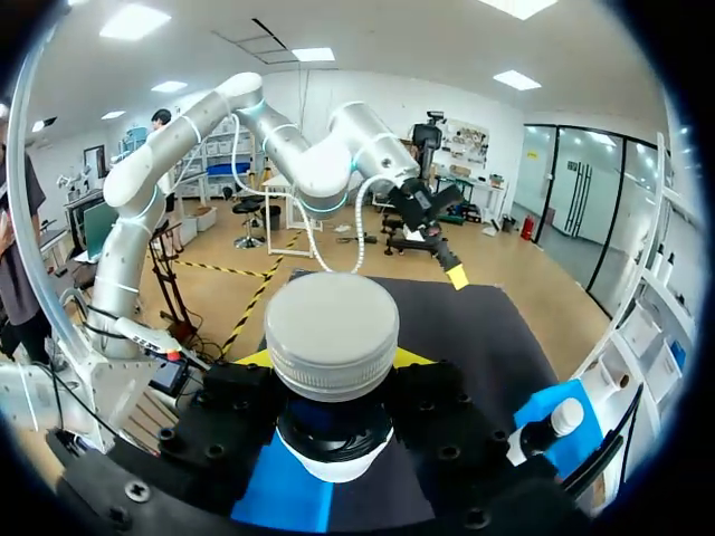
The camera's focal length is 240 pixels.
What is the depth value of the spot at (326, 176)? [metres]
0.378m
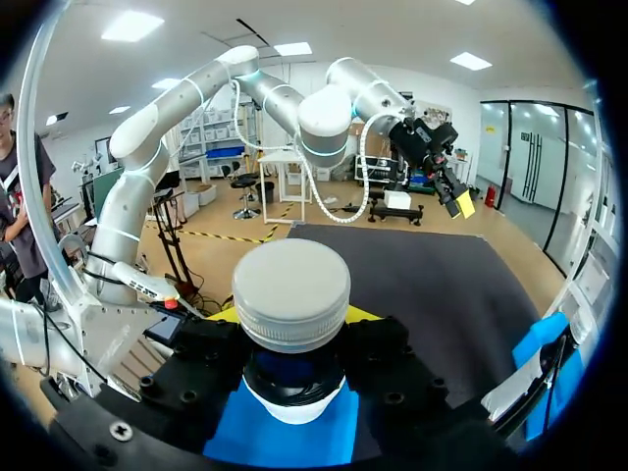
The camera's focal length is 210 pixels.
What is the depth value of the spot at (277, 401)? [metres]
0.076m
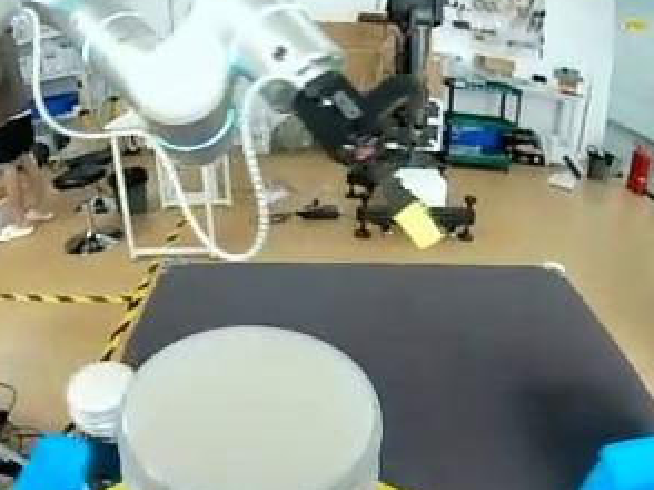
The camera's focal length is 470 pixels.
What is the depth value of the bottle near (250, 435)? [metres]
0.068m
